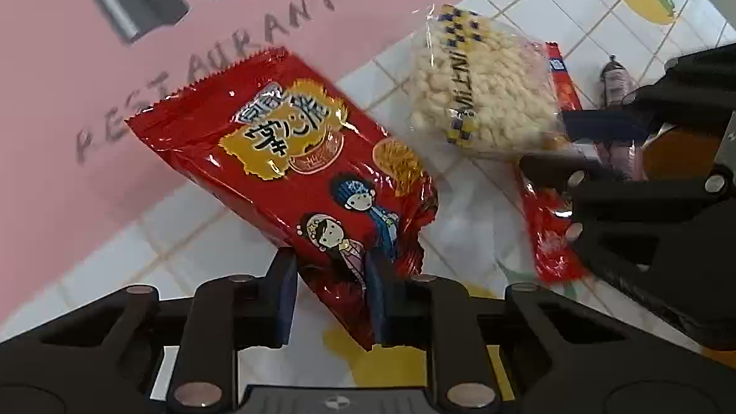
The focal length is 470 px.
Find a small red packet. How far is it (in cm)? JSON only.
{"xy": [262, 133], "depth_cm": 15.0}
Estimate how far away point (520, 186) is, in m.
0.220
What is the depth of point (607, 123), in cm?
17.8
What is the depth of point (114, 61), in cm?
22.0
